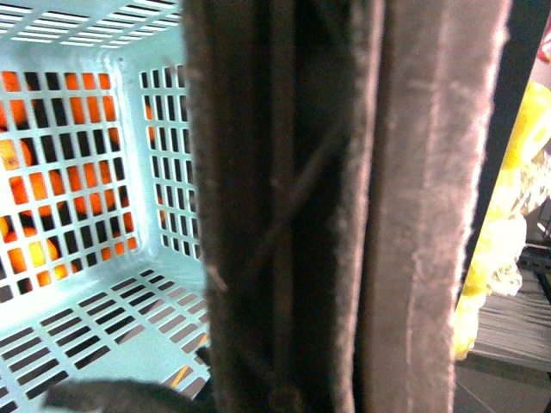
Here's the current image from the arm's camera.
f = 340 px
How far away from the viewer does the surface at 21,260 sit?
about 11.0 inches
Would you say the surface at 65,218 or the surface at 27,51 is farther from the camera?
the surface at 65,218
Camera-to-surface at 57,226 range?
about 11.7 inches
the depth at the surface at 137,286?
about 13.2 inches
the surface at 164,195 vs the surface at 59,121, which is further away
the surface at 164,195
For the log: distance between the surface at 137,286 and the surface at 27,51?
about 8.5 inches
